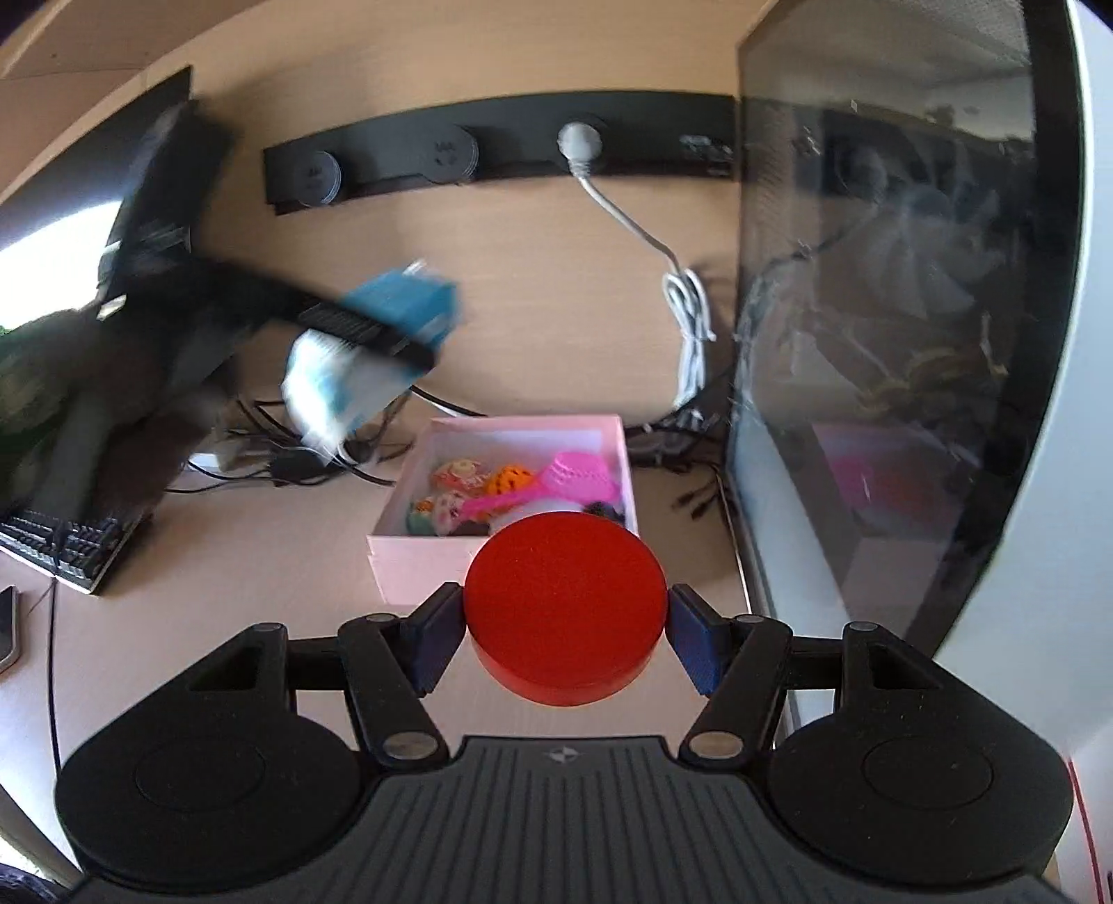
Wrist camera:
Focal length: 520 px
distant one of the flat red round disc at (563, 599), the packet at (347, 369):
the packet
nearest to cam (the pink box at (417, 557)|the black socket strip at (486, 160)):
the pink box
straight-line distance the packet at (347, 369) to the black socket strip at (486, 160):
0.345 meters
the flat red round disc at (563, 599)–the pink scoop at (556, 480) distance:
0.368 meters
distance from camera to the pink scoop at (556, 480):
0.485 meters
